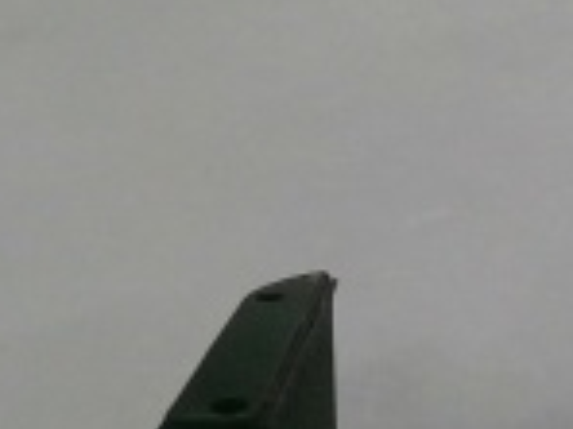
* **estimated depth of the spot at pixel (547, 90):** 18.8 cm.
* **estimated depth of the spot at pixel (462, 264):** 15.5 cm.
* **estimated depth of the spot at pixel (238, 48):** 21.9 cm.
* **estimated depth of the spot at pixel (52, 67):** 22.6 cm.
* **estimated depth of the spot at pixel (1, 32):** 24.2 cm.
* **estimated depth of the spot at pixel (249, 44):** 22.1 cm.
